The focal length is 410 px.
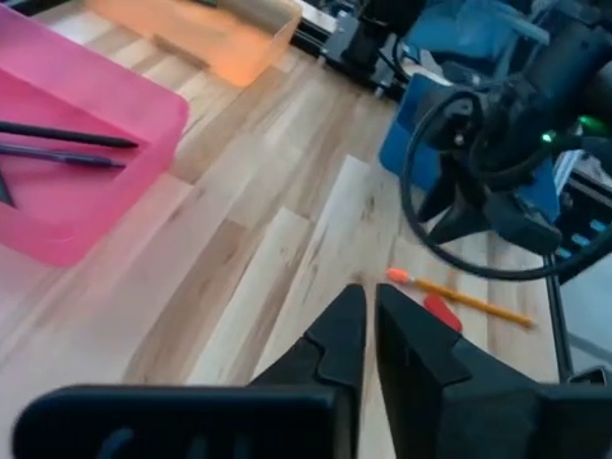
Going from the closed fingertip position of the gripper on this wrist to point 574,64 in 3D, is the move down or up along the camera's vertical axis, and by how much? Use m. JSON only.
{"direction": "up", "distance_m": 0.137}

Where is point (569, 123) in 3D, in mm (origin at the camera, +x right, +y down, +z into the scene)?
(196, -79, 291)

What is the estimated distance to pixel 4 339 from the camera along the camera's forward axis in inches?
11.68

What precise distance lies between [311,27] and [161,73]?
1.053ft

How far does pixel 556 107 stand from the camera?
28.5 centimetres

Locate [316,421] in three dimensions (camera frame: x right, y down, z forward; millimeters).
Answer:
(1, 16, 35)

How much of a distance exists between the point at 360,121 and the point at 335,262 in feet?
0.909

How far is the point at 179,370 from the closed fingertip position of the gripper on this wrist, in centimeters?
25.7

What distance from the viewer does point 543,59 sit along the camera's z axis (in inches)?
11.47

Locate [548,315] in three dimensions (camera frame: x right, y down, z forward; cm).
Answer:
(30.8, 10.9, 49.7)

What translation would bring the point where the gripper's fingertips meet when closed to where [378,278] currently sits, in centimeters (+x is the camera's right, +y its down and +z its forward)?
(6.0, 3.3, 33.3)

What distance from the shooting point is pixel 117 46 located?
0.535 m

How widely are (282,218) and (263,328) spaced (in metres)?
0.131

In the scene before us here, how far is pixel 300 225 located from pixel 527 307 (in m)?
0.302

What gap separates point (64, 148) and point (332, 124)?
0.332 m

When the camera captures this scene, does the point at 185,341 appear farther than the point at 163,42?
No

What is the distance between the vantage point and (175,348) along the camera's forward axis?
0.329 meters

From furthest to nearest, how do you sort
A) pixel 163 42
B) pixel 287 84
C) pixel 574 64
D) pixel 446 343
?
pixel 287 84 > pixel 163 42 > pixel 574 64 > pixel 446 343

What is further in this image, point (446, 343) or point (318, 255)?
point (318, 255)

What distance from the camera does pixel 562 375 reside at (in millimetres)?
442

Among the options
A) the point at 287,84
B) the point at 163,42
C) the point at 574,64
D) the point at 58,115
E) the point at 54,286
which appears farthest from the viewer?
the point at 287,84

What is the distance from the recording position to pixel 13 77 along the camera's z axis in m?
0.444

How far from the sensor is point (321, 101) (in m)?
0.624

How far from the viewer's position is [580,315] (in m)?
1.899

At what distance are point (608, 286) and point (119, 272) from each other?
2.574 m

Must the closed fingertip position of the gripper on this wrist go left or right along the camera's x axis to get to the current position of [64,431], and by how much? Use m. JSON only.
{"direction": "left", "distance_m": 0.039}

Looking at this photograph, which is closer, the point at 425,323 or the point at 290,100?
the point at 425,323
